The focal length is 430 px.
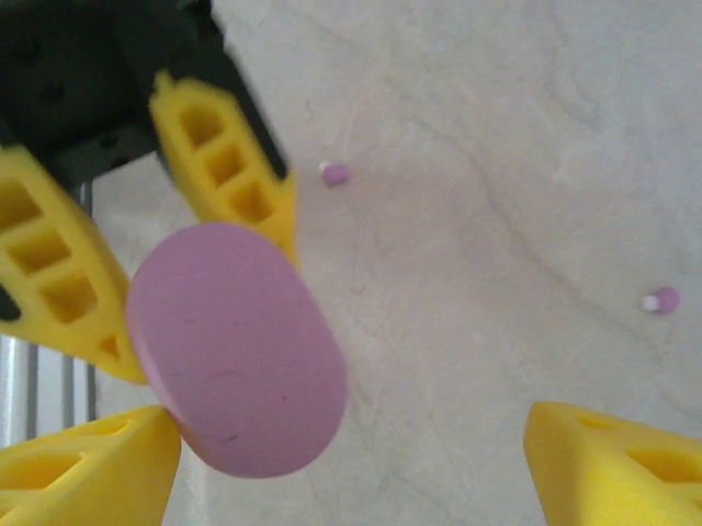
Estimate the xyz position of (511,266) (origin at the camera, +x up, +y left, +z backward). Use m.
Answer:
(-0.002, -0.136, -0.353)

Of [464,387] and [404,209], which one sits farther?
[404,209]

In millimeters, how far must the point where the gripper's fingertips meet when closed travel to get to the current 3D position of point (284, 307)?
31

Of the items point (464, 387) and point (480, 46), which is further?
point (480, 46)

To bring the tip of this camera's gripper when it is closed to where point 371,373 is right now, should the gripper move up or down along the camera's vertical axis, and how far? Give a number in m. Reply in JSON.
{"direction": "down", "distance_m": 0.049}

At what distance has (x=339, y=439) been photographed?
12.57 inches

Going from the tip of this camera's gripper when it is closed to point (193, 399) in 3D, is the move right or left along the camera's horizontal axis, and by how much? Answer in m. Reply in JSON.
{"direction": "left", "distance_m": 0.033}

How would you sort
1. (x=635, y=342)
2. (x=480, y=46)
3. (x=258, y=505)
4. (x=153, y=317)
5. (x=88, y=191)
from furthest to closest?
1. (x=480, y=46)
2. (x=88, y=191)
3. (x=635, y=342)
4. (x=258, y=505)
5. (x=153, y=317)

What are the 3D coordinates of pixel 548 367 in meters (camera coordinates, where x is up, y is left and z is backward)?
(-0.079, -0.155, -0.327)

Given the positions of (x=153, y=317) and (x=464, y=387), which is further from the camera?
(x=464, y=387)

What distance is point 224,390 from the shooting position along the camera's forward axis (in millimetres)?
91

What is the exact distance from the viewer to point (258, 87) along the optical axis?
1.384ft

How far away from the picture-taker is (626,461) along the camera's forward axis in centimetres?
6.5

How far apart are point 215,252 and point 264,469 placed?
0.164ft

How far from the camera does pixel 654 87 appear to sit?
39.7 centimetres

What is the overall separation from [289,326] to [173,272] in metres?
0.029

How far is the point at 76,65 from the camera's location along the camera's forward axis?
11.1cm

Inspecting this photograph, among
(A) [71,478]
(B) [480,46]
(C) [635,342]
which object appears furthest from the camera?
(B) [480,46]

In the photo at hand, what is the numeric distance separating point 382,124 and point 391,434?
0.270 m

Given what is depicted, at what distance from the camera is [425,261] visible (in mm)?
358

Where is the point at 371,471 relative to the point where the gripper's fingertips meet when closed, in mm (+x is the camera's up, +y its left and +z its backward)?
(-116, -17, -219)

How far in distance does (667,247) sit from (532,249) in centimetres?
11.0

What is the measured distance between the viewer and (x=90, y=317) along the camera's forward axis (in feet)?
0.332

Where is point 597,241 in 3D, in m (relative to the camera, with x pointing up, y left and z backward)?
(0.019, -0.209, -0.355)

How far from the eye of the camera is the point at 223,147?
0.112 metres

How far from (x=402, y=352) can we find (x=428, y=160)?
17.2cm

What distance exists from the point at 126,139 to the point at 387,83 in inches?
12.64
